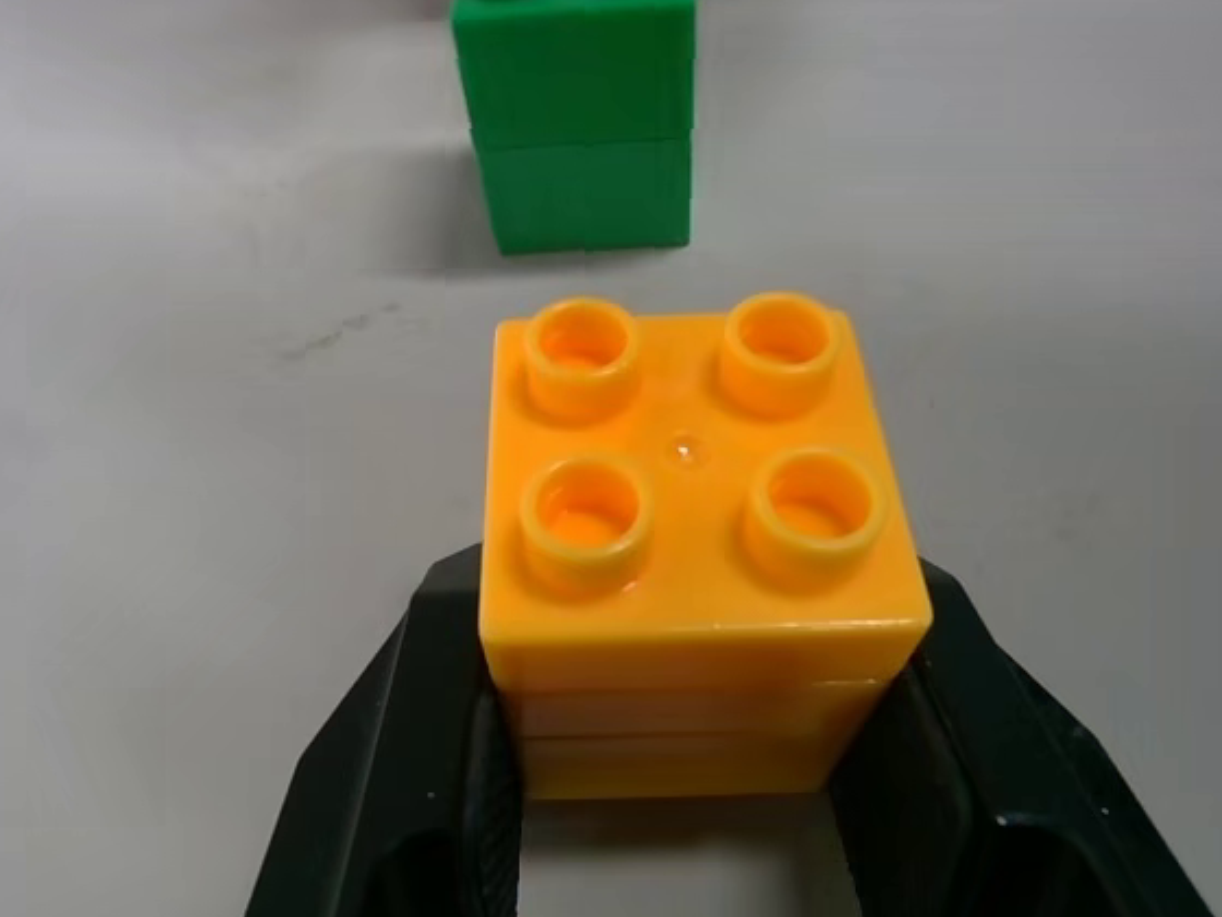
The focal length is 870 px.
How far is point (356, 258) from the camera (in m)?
0.141
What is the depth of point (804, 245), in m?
0.134
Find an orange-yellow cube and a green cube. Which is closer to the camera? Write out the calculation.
Orange-yellow cube: at (699, 533), depth ≈ 6.8 cm
Green cube: at (572, 66), depth ≈ 10.7 cm
Depths: 6.8 < 10.7
Closer: orange-yellow cube
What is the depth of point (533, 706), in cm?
7.1
